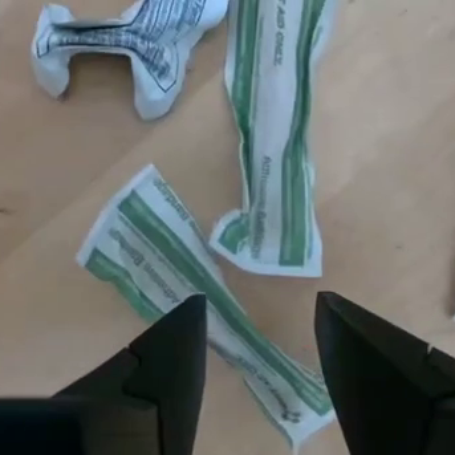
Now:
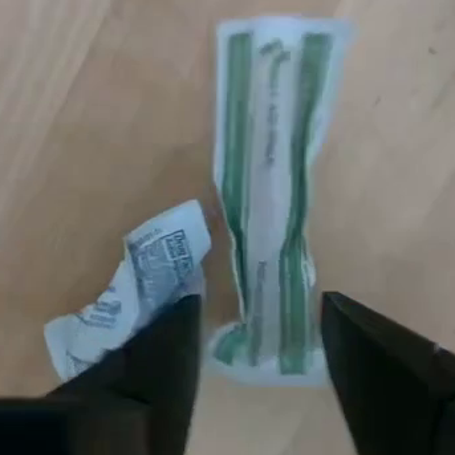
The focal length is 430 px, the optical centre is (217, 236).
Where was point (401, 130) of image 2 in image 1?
[412, 42]
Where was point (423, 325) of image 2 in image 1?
[372, 227]
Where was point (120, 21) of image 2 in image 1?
out of view
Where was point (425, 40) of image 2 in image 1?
out of view
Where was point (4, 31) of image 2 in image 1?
out of view
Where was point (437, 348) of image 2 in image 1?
on the gripper
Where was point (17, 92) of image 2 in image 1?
out of view
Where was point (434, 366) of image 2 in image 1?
on the gripper
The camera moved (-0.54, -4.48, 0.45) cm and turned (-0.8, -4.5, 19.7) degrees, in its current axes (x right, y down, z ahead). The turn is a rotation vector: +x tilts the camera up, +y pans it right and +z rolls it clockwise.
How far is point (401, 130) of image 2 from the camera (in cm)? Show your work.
Same point in image 1: (412, 42)
Lens distortion: small
With the camera's turn undone = (412, 42) rotated by (0.8, 4.5, -19.7) degrees = (373, -34)
Parallax in y = -34 - 130 = -164 px
Pixels from centre = -34 - 236 = -270 px
Depth = (focal length * move down - pixels from centre * move ahead) / parallax = (430 * (-4.48) - (-270) * 0.45) / (-164) = (-1926.4 - (-121.5)) / (-164) = -1804.9 / (-164) = 11.0 cm
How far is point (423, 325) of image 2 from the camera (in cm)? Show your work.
Same point in image 1: (372, 227)
Lens distortion: small
With the camera's turn undone = (372, 227) rotated by (0.8, 4.5, -19.7) degrees = (397, 161)
Parallax in y = 161 - 325 = -164 px
Pixels from centre = 161 - 236 = -75 px
Depth = (focal length * move down - pixels from centre * move ahead) / parallax = (430 * (-4.48) - (-75) * 0.45) / (-164) = (-1926.4 - (-33.75)) / (-164) = -1892.65 / (-164) = 11.5 cm
